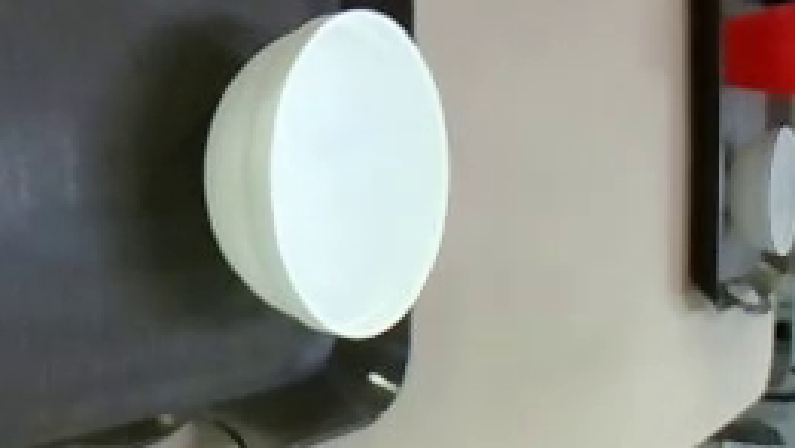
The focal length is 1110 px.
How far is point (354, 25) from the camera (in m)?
0.367
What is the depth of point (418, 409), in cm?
53.4
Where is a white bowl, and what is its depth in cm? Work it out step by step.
Location: (327, 172)
Opposite edges: (327, 16), (327, 333)
Span in the image = 333 − 16 = 317 px
Actual span ≈ 10.3 cm
Depth = focal length × actual span ÷ span in the image = 1110 × 10.3 ÷ 317 = 36.1 cm
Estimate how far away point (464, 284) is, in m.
0.563
